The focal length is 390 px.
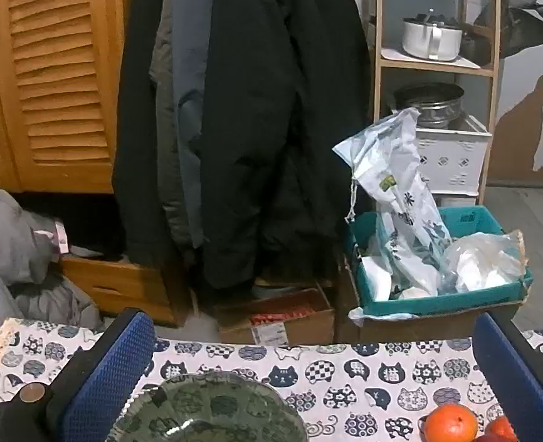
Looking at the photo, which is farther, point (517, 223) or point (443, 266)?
point (517, 223)

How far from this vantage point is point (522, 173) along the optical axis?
5.361 ft

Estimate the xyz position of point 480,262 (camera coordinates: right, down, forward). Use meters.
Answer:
(0.404, 0.086, 0.668)

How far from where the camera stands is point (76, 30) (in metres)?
0.64

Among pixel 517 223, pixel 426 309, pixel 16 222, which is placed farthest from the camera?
pixel 517 223

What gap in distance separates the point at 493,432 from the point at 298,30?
687mm

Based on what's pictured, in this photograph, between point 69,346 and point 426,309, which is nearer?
point 69,346

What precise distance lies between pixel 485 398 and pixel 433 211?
0.44 meters

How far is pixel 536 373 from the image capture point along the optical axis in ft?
0.23

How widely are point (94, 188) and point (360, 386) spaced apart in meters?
0.70

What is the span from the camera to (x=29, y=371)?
1.577 feet

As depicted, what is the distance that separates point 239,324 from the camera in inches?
35.15

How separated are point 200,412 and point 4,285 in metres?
0.44

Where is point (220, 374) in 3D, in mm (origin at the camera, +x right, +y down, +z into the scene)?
(-68, 196, 464)

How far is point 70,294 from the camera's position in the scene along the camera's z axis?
952 mm

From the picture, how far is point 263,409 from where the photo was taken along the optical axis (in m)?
0.43

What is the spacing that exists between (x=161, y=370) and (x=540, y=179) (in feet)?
6.40

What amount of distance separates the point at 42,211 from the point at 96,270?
25.6 cm

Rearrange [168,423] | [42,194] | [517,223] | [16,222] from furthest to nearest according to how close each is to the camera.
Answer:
1. [517,223]
2. [42,194]
3. [16,222]
4. [168,423]

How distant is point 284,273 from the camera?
3.322 feet

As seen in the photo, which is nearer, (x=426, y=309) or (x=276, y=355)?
(x=276, y=355)

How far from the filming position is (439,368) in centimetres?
47.3

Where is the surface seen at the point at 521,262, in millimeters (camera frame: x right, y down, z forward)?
(463, 84, 606)
